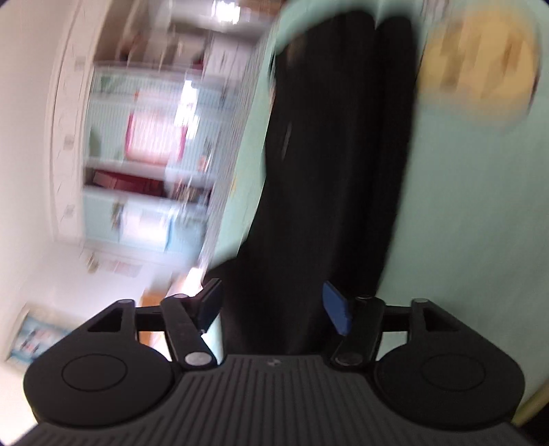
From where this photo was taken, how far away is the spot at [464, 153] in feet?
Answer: 0.3 feet.
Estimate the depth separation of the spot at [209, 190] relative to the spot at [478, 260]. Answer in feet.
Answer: 8.5 feet.
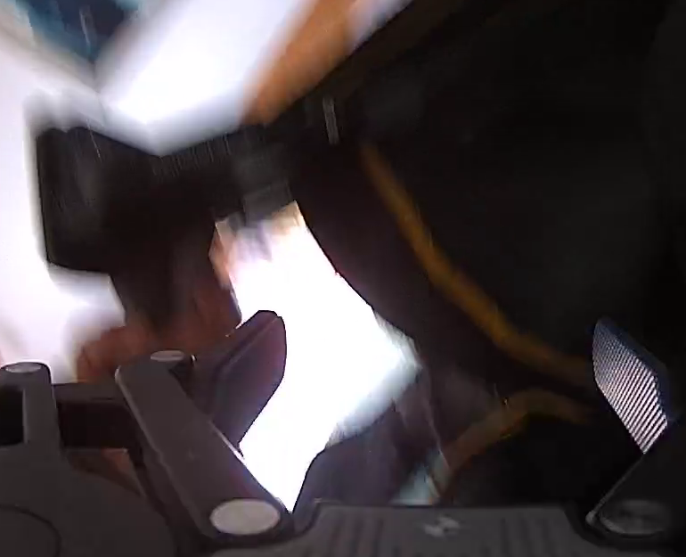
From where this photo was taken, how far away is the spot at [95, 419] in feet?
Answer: 0.3 feet.
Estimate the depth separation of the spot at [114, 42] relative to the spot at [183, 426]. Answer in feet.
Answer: 6.1 feet.
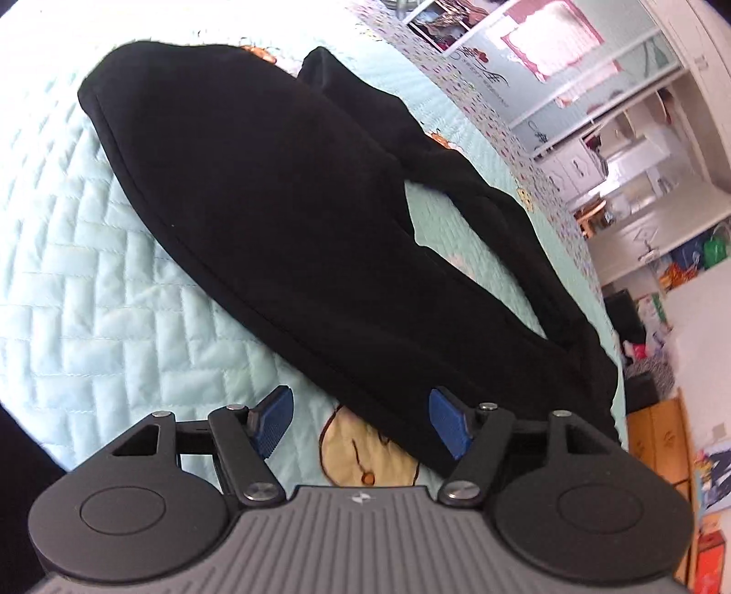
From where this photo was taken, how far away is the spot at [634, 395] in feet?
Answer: 3.5 feet.
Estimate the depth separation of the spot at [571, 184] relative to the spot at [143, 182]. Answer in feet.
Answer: 5.9 feet.
